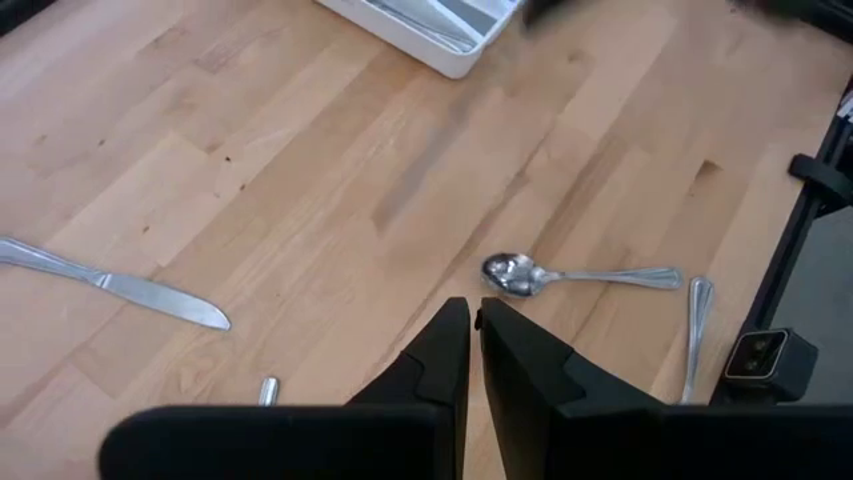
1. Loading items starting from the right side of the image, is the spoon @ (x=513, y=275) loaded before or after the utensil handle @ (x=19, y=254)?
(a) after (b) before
b
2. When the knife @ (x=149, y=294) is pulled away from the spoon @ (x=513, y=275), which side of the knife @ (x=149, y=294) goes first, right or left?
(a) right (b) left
b
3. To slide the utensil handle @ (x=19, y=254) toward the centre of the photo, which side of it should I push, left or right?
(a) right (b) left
b
